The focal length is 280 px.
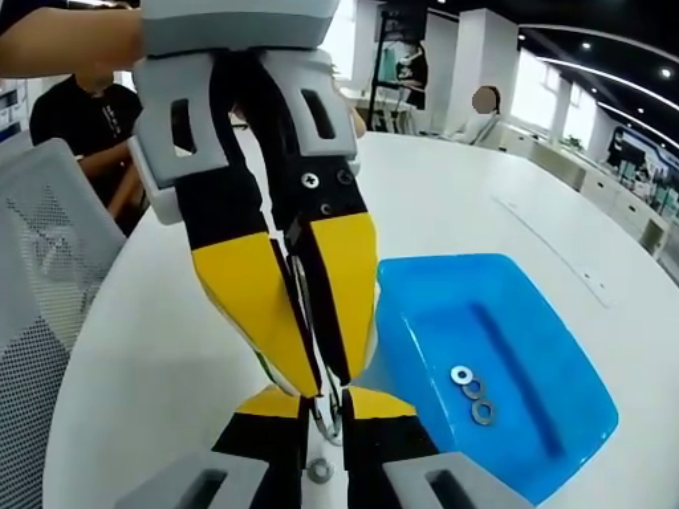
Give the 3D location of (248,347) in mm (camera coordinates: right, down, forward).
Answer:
(-62, 64, 177)

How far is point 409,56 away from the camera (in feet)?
5.020

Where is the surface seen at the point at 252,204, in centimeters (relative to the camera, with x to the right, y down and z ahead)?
(-2.3, -1.4, 7.3)

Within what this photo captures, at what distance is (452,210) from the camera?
391 mm

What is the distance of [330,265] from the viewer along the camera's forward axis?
3.08 inches

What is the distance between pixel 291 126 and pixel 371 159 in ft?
1.606

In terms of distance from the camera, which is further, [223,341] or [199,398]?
[223,341]

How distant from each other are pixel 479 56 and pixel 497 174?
3791 mm

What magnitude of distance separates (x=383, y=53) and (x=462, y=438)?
2.099m

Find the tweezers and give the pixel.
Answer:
(326, 419)

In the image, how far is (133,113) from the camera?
27.10 inches

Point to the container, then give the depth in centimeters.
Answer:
[525, 337], 17.5 centimeters

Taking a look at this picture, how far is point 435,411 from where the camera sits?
11.5cm

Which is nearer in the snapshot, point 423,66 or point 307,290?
point 307,290

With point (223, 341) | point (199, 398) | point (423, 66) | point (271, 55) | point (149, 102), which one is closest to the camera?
point (149, 102)

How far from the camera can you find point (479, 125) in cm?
174.2

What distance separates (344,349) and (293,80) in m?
0.099

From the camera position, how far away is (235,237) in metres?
0.069

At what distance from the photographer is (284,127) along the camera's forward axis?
8.9 cm
